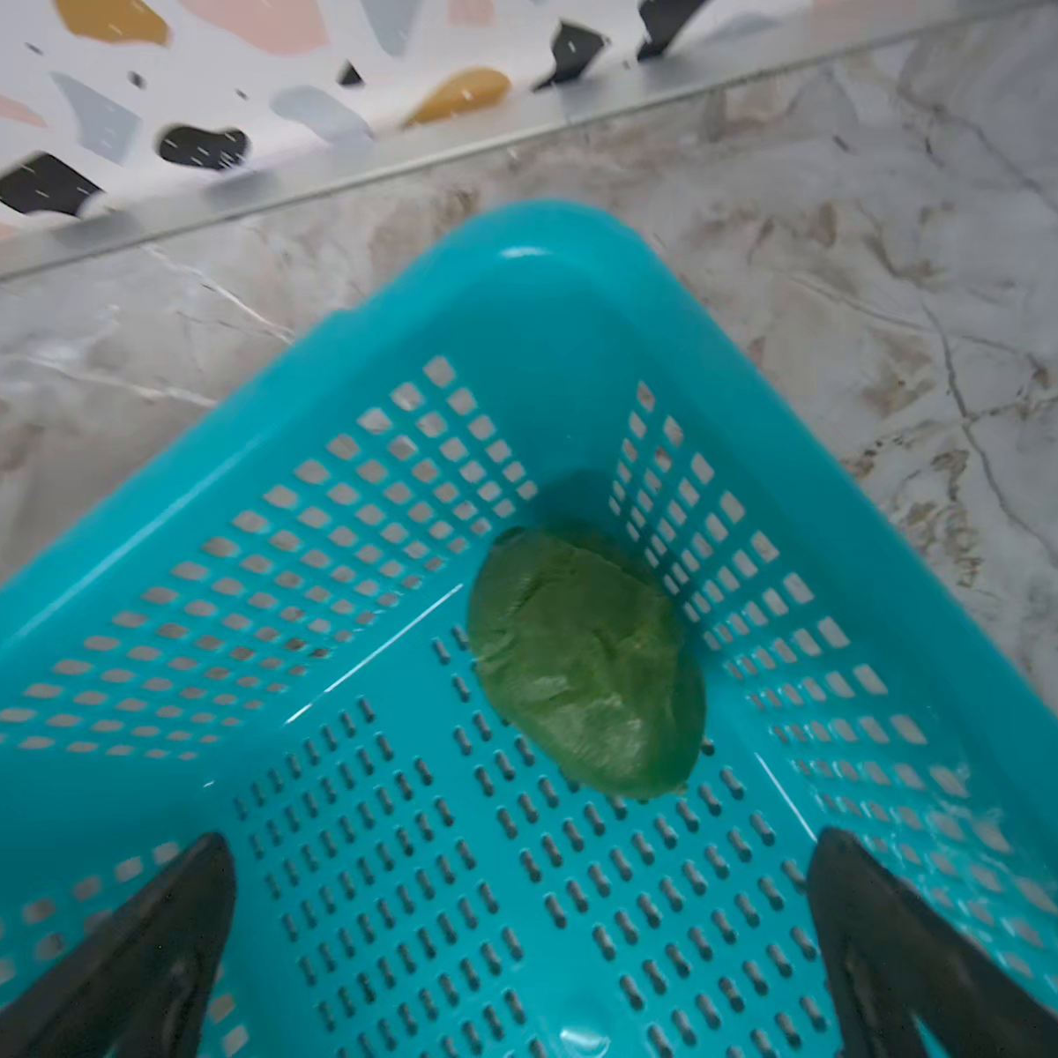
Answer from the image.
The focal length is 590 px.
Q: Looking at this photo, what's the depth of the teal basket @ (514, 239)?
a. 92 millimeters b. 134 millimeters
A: b
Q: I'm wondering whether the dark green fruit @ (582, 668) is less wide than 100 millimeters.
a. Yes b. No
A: a
